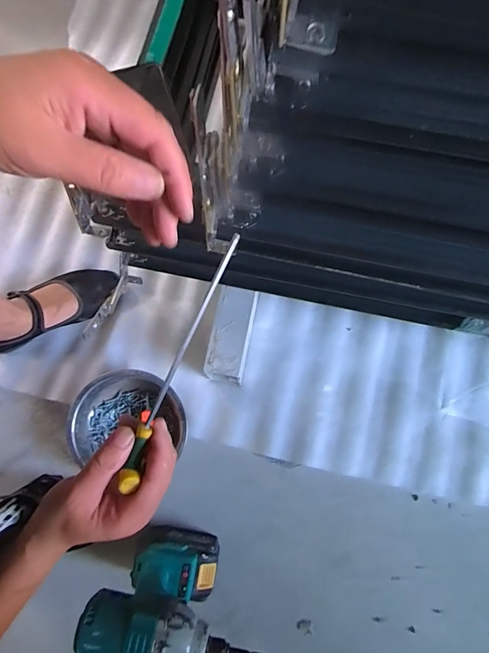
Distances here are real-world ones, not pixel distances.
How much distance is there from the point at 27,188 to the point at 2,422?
452 millimetres

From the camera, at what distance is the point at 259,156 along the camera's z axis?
304 millimetres

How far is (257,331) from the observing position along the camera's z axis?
66.3 centimetres

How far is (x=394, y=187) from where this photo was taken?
1.019 feet

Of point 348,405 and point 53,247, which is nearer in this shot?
point 348,405

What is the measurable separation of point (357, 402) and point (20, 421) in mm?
586

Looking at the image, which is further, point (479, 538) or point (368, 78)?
point (479, 538)

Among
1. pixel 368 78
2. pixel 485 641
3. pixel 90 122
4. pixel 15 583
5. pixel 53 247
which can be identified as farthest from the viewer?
pixel 53 247

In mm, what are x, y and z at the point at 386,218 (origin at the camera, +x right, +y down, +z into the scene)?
(131, -96, 339)

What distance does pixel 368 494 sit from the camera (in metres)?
0.570

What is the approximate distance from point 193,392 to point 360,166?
437 mm

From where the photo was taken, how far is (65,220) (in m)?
0.726

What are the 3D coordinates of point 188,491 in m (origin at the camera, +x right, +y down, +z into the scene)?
(-0.091, 0.274, 0.576)

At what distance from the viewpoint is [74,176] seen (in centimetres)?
19.8

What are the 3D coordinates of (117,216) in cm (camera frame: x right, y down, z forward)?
(-15.4, -13.1, 46.7)

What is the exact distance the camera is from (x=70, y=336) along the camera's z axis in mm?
656

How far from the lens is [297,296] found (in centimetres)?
56.9

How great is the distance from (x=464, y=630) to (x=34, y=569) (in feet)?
2.026

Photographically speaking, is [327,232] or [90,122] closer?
[90,122]

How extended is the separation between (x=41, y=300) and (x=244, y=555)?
1.740 ft

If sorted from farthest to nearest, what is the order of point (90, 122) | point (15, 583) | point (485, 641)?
1. point (485, 641)
2. point (15, 583)
3. point (90, 122)

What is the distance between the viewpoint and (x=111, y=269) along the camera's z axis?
0.692m

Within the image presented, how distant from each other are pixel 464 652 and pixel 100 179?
29.61 inches
